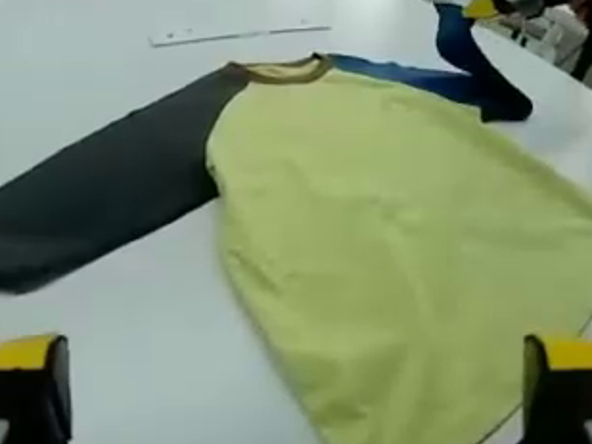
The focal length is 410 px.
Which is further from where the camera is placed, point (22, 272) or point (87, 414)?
point (22, 272)

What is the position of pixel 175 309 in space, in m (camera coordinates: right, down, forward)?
(-0.071, 0.053, 0.228)

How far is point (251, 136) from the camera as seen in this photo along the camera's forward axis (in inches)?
13.81

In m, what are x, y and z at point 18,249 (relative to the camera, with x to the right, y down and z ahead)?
(-0.191, 0.025, 0.231)

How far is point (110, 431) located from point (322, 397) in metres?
0.111

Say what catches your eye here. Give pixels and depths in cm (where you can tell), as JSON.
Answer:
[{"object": "dark grey sleeve", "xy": [58, 217], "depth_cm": 25.9}, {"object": "blue sleeve", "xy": [472, 69]}]

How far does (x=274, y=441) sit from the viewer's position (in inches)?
7.05

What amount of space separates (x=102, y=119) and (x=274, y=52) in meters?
0.262

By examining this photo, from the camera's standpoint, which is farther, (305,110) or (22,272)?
(305,110)

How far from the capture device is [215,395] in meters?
0.193

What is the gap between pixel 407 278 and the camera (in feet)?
0.852

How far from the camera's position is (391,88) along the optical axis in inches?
17.68

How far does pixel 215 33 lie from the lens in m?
0.543

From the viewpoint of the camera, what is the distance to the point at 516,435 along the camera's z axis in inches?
7.10

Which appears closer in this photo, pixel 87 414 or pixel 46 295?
pixel 87 414

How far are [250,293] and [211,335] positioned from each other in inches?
1.44

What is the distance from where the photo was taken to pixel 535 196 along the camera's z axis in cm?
34.2

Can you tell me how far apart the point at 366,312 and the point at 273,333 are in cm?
5.8
